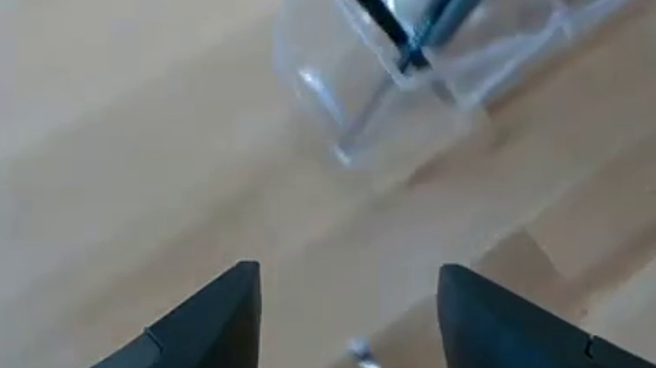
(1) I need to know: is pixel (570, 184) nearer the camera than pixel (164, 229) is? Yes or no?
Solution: No.
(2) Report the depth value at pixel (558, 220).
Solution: 23.4 cm.
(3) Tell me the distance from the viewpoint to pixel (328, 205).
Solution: 21.9 cm.
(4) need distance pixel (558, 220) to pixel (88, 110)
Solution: 19.4 cm.
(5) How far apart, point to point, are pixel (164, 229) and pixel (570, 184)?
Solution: 16.8 cm.
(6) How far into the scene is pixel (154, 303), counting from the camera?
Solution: 20.0 cm.
